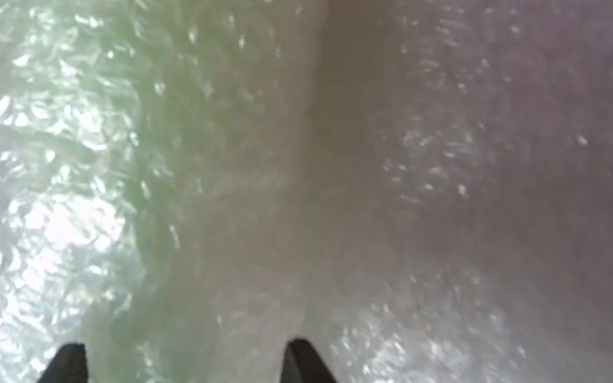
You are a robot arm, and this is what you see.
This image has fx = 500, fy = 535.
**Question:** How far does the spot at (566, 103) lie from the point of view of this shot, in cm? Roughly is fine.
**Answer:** roughly 13 centimetres

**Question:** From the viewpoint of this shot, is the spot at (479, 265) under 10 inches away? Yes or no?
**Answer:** yes

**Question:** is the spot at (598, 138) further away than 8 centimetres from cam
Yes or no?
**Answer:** yes

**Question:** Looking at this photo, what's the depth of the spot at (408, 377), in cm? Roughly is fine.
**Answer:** roughly 16 centimetres

